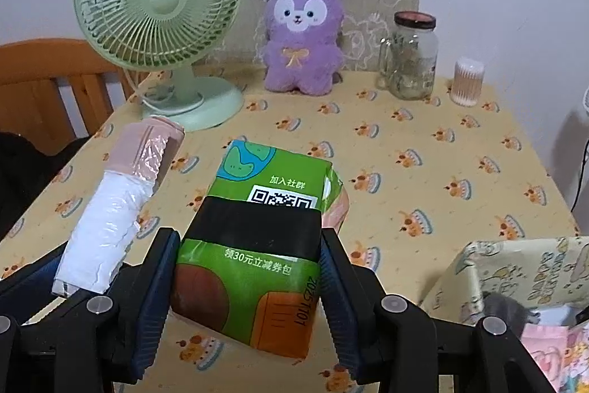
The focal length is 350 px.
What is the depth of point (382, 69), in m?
0.647
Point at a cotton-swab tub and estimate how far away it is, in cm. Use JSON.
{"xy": [468, 82], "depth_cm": 49.5}
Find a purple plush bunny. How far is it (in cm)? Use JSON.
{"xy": [303, 42], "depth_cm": 54.7}
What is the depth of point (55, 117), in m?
0.870
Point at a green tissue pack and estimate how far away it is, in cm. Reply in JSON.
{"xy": [260, 247], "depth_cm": 10.7}
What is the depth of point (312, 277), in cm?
10.0
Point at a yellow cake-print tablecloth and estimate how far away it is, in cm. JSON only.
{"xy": [419, 167], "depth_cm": 40.2}
